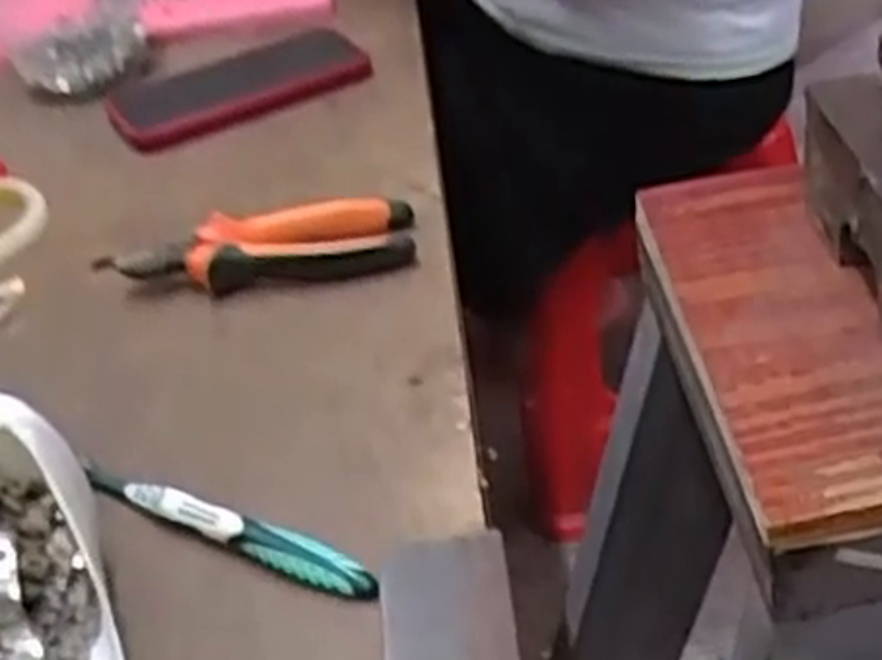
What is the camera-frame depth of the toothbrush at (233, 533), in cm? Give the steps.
Edge pixels: (85, 466), (379, 591)
Physical size parallel to the image plane ≈ 13.2 cm
Size in the image = √((379 − 85)² + (591 − 466)²) = 319 px
Focal length ≈ 1290 px
Depth = focal length × physical size ÷ size in the image = 1290 × 13.2 ÷ 319 = 53.4 cm
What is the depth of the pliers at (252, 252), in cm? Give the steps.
Edge pixels: (91, 264), (409, 227)
Physical size parallel to the image plane ≈ 17.3 cm
Size in the image = √((409 − 91)² + (264 − 227)²) = 320 px
Depth = focal length × physical size ÷ size in the image = 1290 × 17.3 ÷ 320 = 69.7 cm
